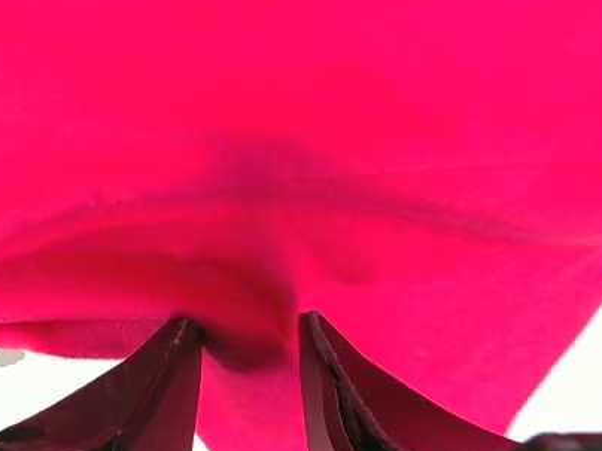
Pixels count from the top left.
1. When you look at this picture and think about how far things are from the camera, which would you say is nearer, the surface at (72, 228) or the surface at (498, 268)?
The surface at (72, 228).
2. What's nearer the camera in this picture, the surface at (136, 427) or the surface at (392, 292)?
The surface at (136, 427).
3. Find the distance between the surface at (474, 366) and the camera.
Roughly 186 mm.
4. Along the viewing direction, how far away is the surface at (334, 235)?
Roughly 150 mm.
